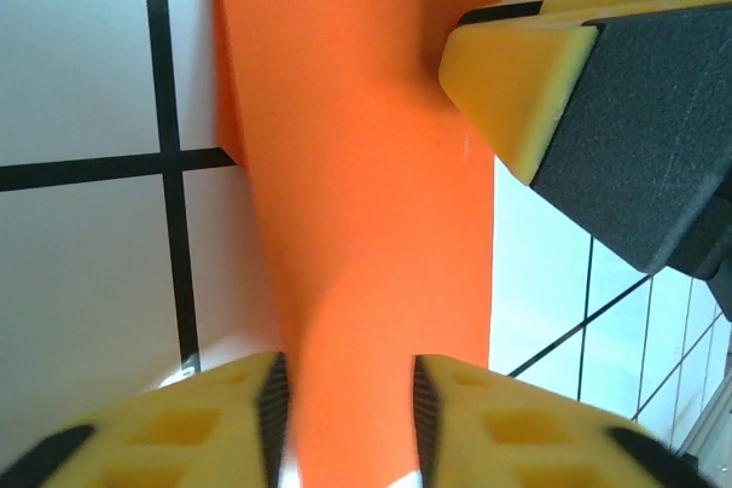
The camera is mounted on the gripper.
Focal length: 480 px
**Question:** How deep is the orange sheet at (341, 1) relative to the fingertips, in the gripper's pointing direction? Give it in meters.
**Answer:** 0.051 m.

